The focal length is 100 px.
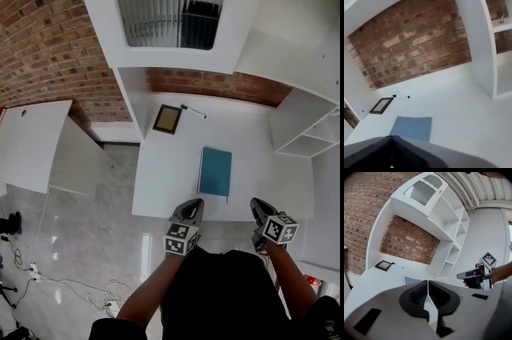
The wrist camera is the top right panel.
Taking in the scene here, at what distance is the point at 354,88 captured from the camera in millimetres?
522

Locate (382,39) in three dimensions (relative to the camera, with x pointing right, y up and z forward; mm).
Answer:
(-280, 302, 583)

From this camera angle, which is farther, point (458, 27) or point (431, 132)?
point (458, 27)

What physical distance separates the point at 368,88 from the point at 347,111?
26.45 inches

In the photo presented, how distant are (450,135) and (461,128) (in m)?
0.048

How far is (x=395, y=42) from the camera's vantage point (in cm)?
59.9

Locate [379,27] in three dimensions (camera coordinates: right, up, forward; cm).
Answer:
(-28.2, 37.2, 54.3)

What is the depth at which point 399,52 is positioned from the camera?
63.4 cm

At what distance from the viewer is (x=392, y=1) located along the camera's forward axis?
1.277 feet

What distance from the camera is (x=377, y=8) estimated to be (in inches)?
15.08

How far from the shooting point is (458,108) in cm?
44.0

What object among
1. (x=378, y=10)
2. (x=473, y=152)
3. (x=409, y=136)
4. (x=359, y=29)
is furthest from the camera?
(x=359, y=29)

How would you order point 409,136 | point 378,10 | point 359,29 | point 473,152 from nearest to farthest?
point 473,152
point 409,136
point 378,10
point 359,29

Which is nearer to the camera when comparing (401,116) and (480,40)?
(480,40)

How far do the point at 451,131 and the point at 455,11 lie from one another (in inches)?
23.43

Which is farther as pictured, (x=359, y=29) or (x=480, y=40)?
(x=359, y=29)

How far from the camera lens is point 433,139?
0.336 m

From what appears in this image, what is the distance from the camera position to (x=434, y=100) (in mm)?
530

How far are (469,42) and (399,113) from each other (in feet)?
1.680

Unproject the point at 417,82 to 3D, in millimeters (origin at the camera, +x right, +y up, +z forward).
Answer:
(-62, 9, 647)

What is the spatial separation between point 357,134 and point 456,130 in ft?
1.626

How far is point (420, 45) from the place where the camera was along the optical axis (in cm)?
61.8

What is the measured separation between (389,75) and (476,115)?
60.6cm
